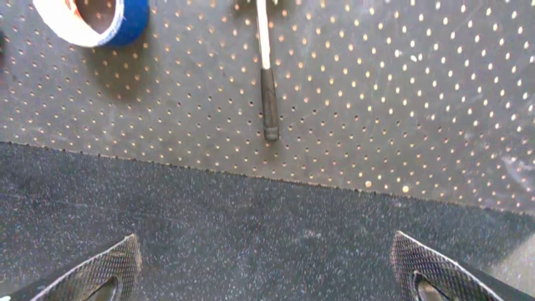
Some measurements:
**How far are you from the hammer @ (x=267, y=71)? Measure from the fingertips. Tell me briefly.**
24.6cm.

